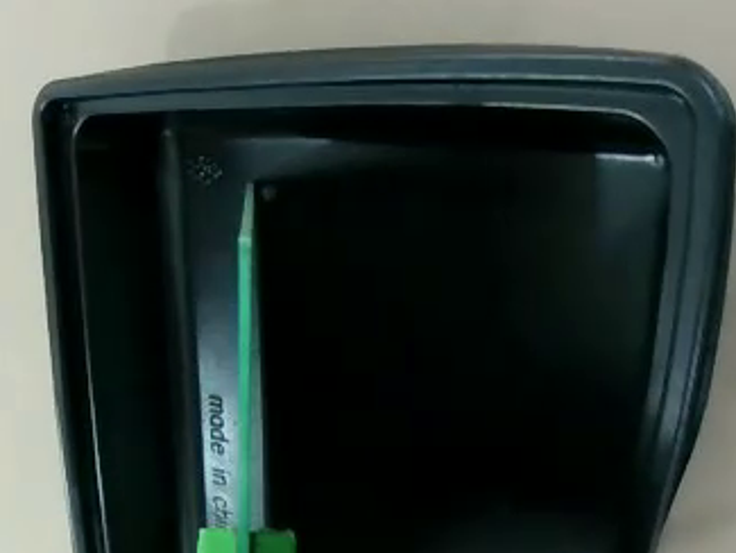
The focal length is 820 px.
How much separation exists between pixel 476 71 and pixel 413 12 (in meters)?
0.041

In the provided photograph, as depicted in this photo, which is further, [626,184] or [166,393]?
[166,393]

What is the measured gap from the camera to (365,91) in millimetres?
123

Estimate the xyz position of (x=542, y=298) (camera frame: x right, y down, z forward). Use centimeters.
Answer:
(3.1, 0.3, 14.0)

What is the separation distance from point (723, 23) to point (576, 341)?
0.059 meters

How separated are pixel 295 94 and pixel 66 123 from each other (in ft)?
0.206

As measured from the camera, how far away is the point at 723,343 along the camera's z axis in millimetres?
126

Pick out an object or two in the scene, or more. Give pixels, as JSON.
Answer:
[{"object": "tilted green board", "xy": [245, 384]}]

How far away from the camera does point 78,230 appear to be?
6.65 inches

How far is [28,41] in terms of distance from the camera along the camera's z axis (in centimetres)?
21.2

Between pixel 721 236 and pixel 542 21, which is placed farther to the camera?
pixel 542 21

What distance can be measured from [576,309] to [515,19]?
5.1cm

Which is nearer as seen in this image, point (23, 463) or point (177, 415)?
point (177, 415)

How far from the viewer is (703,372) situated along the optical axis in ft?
0.334

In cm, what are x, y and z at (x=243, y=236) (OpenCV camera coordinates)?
(-2.5, -0.8, 16.5)

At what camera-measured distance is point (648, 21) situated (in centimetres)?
12.3

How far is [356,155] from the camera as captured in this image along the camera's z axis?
155mm

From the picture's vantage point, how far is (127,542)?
0.189 meters
